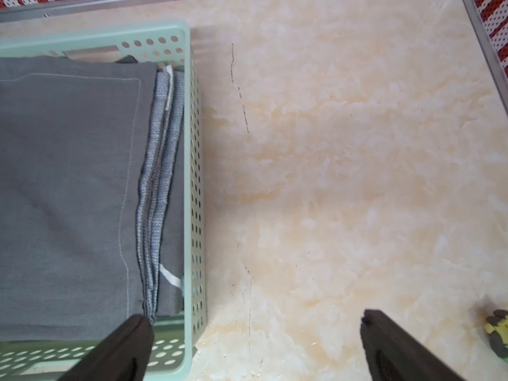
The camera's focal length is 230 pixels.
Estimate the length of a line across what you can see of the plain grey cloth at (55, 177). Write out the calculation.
Real span ≈ 27.3 cm
Edges: (47, 339), (62, 58)
Span in pixels = sqrt((62 - 47)^2 + (339 - 58)^2) = 281 px
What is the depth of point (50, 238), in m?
0.203
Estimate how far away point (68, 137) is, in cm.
23.4
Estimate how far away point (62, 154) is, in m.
0.227
